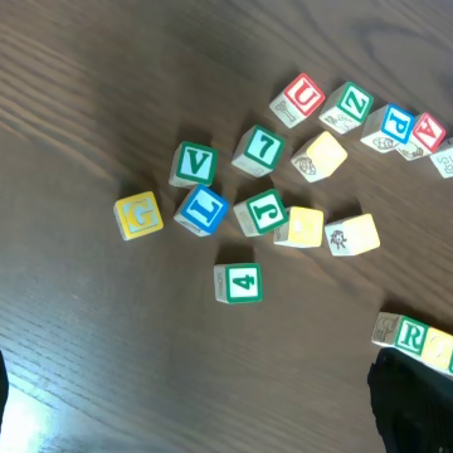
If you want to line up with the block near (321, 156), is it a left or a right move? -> right
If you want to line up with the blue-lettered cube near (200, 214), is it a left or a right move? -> right
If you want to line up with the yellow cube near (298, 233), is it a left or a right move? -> right
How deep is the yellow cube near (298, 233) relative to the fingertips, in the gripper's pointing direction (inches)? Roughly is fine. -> 9 in
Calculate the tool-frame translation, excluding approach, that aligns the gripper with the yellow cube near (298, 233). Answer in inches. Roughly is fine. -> 4 in to the right, 3 in down
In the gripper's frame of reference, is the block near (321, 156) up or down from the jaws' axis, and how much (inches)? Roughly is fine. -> 1 in down
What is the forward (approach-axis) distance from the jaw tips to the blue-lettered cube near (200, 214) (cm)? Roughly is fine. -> 22 cm
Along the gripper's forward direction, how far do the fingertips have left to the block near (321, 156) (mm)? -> 270 mm
